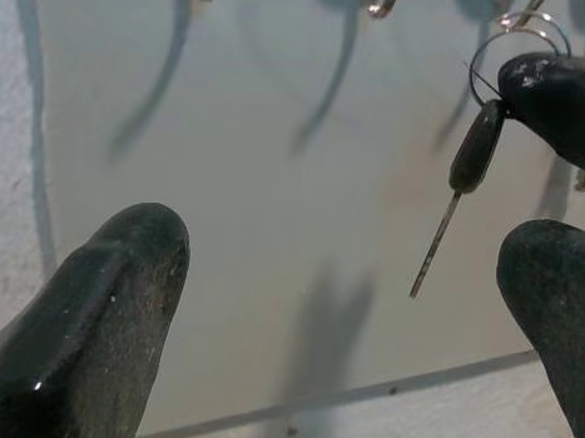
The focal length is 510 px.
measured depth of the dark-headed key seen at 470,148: 0.167 m
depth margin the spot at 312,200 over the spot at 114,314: 0.130 m
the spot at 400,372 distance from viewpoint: 0.244 m
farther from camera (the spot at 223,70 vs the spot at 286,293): the spot at 286,293
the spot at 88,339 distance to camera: 0.063 m
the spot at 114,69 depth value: 0.162 m
